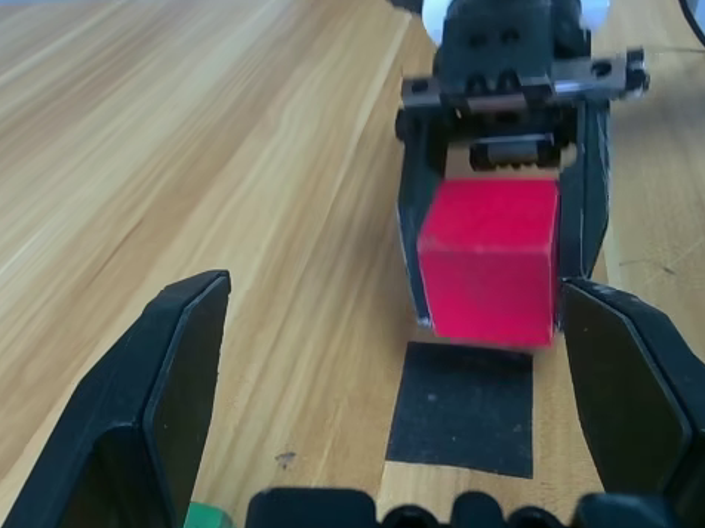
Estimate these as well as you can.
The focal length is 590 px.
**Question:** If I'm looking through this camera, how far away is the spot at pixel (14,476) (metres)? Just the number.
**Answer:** 0.222

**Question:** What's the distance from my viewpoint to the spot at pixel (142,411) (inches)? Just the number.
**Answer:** 3.0

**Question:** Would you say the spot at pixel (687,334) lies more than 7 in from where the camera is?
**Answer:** Yes

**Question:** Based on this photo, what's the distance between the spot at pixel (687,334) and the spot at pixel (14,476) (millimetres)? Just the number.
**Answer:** 274

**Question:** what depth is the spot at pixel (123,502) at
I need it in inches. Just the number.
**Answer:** 3.1

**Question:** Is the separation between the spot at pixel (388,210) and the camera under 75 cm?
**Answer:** Yes

